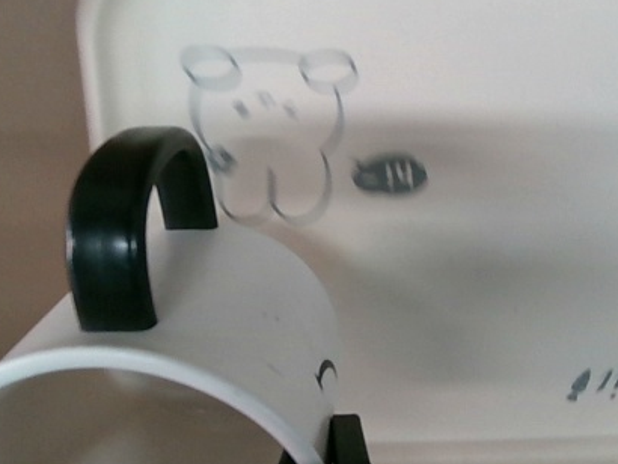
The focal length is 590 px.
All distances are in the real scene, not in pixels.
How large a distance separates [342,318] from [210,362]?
13.2cm

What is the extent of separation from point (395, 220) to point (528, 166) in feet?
0.182

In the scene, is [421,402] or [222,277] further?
[421,402]

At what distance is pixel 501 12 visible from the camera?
201 mm

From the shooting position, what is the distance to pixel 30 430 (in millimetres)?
158

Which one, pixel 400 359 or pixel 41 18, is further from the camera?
pixel 400 359

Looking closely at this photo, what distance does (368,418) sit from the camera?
0.841 feet

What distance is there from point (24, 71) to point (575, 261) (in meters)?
0.220

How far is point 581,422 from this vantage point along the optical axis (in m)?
0.259

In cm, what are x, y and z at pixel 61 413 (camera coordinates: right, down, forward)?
(-6.9, 5.1, 17.1)

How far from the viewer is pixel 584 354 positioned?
0.247 metres

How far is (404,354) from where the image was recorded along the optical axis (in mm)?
246

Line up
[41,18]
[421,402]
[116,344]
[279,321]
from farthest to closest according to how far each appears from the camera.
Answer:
[421,402] > [41,18] > [279,321] > [116,344]

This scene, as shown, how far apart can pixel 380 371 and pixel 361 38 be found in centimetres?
13.6

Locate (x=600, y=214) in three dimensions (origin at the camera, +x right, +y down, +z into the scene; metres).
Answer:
(0.118, -0.007, 0.225)

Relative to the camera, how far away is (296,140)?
0.217m

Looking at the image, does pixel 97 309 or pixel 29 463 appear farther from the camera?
pixel 29 463

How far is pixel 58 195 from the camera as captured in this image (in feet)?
0.742

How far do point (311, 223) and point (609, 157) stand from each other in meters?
0.120

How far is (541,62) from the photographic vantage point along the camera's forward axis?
206mm

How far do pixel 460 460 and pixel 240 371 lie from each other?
187 mm

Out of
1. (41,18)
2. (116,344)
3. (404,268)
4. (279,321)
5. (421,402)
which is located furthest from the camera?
(421,402)

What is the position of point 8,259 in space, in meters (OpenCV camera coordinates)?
(-0.114, 0.011, 0.235)
